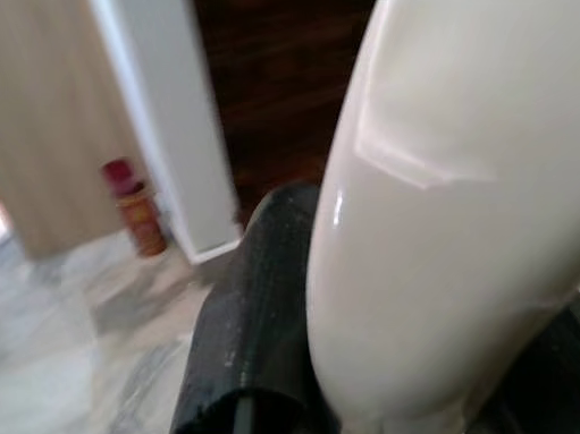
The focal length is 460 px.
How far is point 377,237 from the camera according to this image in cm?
6.4

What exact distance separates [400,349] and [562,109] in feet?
0.124

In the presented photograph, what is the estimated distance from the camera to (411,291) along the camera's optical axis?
6.3cm

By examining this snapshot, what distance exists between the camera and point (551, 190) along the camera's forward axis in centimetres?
5.2

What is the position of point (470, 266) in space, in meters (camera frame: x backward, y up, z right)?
(-0.058, -0.006, 0.023)

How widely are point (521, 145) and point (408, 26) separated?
0.022 metres

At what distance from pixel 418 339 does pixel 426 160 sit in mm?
25

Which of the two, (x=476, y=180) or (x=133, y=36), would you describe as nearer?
(x=476, y=180)

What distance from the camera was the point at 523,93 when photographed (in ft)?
0.170

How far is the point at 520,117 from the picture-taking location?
0.052m

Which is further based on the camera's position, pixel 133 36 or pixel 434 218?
pixel 133 36

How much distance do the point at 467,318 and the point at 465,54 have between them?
34 millimetres

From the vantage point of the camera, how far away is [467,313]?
6.0 centimetres

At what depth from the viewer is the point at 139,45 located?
0.904 meters

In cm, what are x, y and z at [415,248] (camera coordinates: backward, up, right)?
(-6.1, -0.4, 1.7)

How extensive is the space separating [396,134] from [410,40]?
13 mm

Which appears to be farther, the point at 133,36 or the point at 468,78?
the point at 133,36

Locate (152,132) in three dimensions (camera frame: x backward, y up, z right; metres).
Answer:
(-0.997, 0.182, -0.292)

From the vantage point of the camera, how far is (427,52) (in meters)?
0.059

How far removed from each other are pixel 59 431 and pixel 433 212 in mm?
1125

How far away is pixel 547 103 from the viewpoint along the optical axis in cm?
5.1
